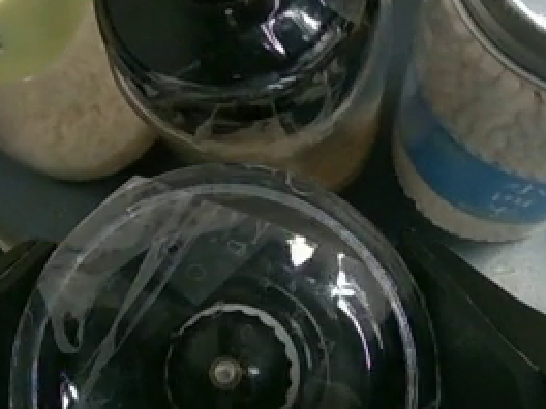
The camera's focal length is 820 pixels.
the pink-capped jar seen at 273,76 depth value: not in this picture
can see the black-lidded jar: yes
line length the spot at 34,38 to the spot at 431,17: 88 millimeters
